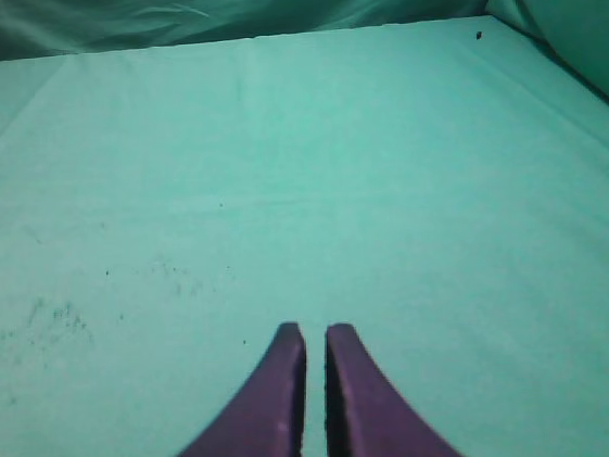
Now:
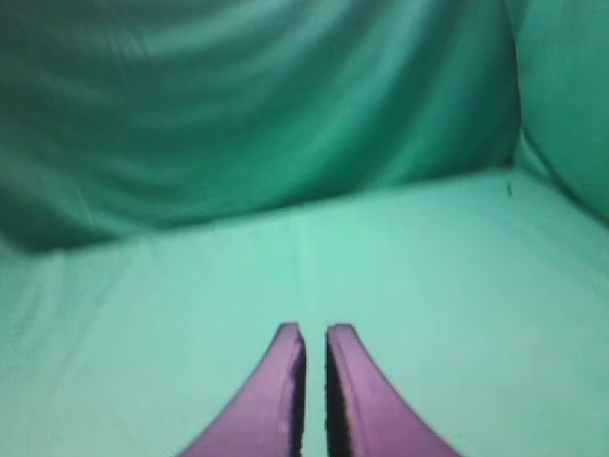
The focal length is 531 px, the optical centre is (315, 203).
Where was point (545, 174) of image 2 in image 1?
[521, 22]
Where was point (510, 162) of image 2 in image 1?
[485, 10]
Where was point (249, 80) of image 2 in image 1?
out of view
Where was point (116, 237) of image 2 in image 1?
[40, 51]
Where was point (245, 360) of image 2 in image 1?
[174, 178]
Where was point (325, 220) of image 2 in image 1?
[276, 52]
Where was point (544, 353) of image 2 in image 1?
[494, 188]
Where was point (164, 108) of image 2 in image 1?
out of view
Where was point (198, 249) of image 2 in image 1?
[130, 69]
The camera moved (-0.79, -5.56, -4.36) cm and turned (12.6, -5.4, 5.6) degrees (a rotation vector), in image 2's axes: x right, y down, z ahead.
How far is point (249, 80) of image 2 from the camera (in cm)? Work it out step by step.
Match in image 1: out of view, so can't triangulate
Depth by eye: about 68.1 cm
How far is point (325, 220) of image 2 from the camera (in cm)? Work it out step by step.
Match in image 1: (276, 52)
Lens distortion: small
Without the rotation = (276, 52) rotated by (-12.6, 5.4, -5.6) degrees = (318, 175)
Shift in y = 175 - 220 = -45 px
Pixels from centre = 175 - 203 = -28 px
Depth = (focal length * move down - pixels from centre * move ahead) / shift = (531 * (-5.56) - (-28) * (-4.36)) / (-45) = (-2952.36 - 122.08) / (-45) = -3074.44 / (-45) = 68.3 cm
